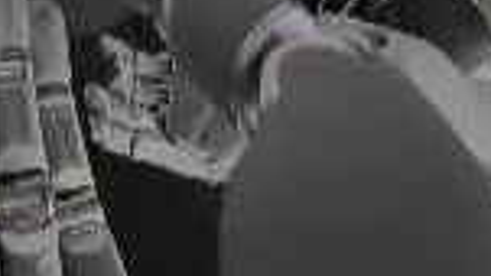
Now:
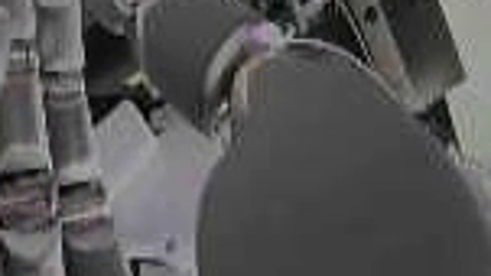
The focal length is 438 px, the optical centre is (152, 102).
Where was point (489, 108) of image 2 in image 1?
out of view
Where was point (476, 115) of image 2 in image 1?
out of view
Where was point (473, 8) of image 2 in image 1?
out of view
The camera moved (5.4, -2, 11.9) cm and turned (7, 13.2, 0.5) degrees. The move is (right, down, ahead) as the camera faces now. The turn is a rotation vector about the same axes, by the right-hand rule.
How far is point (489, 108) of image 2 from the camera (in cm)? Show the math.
In image 1: out of view, so can't triangulate
Depth by eye ≈ 287.1 cm
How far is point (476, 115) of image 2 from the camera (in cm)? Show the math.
In image 1: out of view, so can't triangulate
Depth by eye ≈ 294.0 cm
